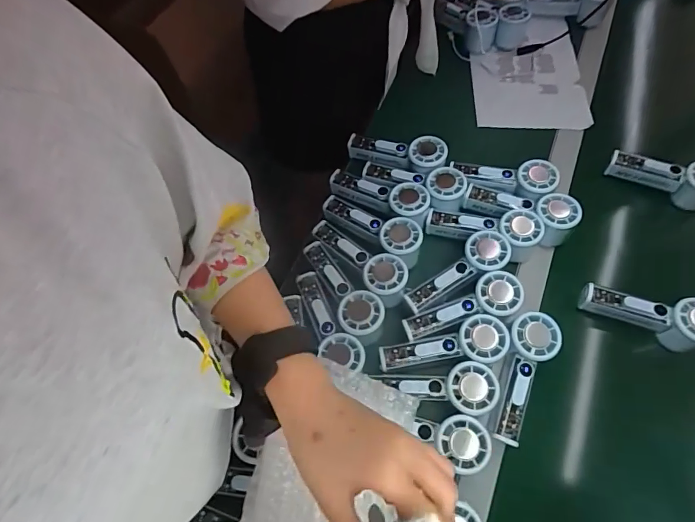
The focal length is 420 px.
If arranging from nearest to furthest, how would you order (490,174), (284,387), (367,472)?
(367,472) → (284,387) → (490,174)

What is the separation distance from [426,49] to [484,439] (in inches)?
22.35

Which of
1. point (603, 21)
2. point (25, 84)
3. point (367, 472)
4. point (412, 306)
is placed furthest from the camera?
point (603, 21)

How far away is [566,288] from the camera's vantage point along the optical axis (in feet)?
2.667

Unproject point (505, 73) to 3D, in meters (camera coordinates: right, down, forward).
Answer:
(0.291, -0.345, 0.758)

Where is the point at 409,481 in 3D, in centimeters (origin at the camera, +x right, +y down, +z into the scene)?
(3.8, 13.5, 26.3)

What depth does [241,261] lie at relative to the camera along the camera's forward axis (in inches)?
13.47

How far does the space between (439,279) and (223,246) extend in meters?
0.305

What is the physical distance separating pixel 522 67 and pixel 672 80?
587 millimetres

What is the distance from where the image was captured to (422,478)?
0.266 metres

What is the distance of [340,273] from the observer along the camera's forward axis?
1.825 ft

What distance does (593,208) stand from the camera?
72.4 cm

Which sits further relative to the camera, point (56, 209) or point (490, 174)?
point (490, 174)

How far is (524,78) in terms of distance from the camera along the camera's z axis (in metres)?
0.750

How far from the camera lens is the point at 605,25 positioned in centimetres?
77.2

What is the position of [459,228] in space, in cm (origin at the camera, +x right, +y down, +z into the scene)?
(15.8, -4.6, 58.9)

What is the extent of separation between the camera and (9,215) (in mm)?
150

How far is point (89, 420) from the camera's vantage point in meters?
0.173

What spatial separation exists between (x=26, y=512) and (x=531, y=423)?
2.606 ft

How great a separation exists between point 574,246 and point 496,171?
279mm

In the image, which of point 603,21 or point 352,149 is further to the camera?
point 603,21

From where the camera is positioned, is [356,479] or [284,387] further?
[284,387]

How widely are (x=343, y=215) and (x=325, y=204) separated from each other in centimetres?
3.8
